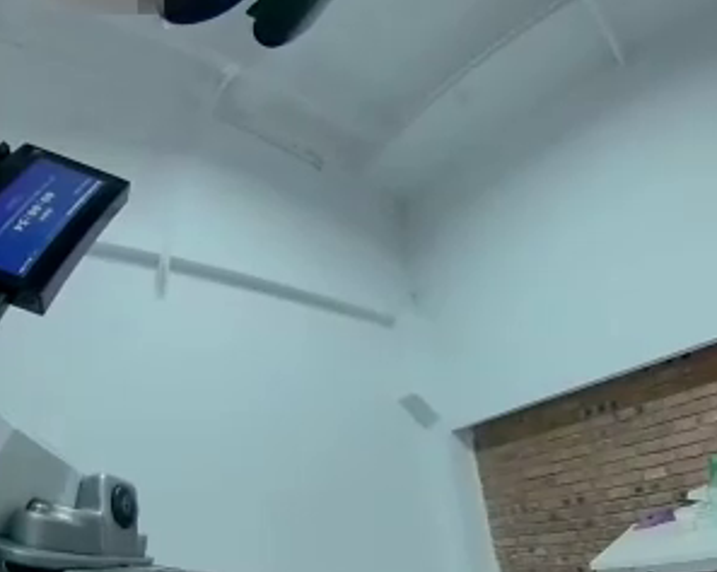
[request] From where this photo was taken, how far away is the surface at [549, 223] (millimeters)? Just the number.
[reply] 1710
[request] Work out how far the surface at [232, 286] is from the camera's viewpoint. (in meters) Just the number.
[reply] 1.705
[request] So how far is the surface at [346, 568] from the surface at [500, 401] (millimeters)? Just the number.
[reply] 1071
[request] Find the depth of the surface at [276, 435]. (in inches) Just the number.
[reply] 56.6
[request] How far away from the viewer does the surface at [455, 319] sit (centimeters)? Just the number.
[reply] 202.7
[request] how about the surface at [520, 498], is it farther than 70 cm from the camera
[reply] yes
